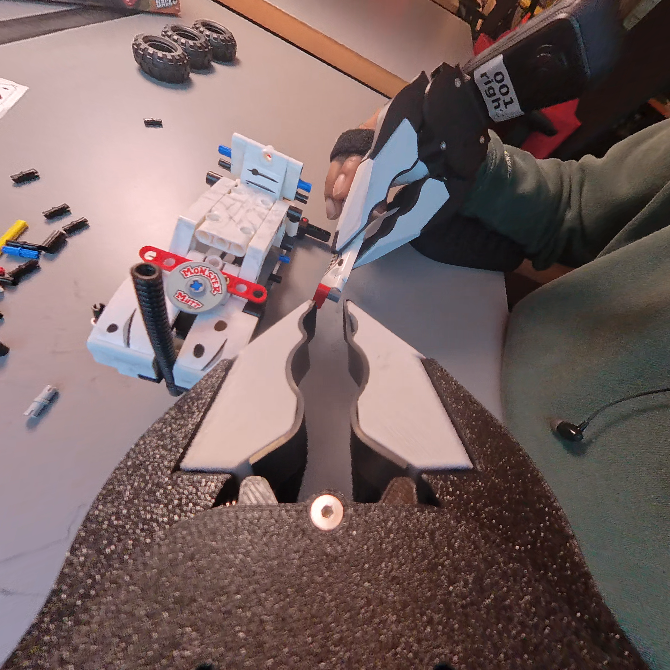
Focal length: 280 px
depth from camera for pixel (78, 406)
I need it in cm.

Around 15.3 centimeters.

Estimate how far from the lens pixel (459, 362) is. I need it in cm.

Pixel (459, 362) sits about 26.1 centimeters away.

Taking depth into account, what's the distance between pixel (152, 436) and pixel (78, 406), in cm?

~12.5 centimeters

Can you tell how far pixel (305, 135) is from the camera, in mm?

I'd estimate 371 millimeters.

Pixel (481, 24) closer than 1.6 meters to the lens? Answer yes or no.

no

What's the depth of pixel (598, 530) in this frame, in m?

0.167 meters.

